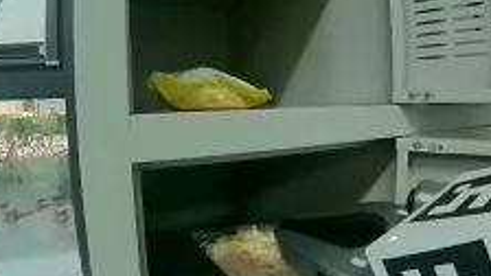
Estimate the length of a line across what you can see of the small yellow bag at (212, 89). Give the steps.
True size ≈ 12.3 cm
Endpoints: (150, 89), (261, 89)
Apparent size = 261 - 150 = 111 px
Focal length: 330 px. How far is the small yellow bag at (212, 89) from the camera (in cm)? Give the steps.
Depth = focal length * true size / apparent size = 330 * 12.3 / 111 = 36.6 cm
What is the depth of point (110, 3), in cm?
18.3
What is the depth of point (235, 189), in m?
0.69
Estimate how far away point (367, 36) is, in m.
0.34
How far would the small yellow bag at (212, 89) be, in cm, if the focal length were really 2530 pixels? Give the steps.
Depth = focal length * true size / apparent size = 2530 * 12.3 / 111 = 280.4 cm
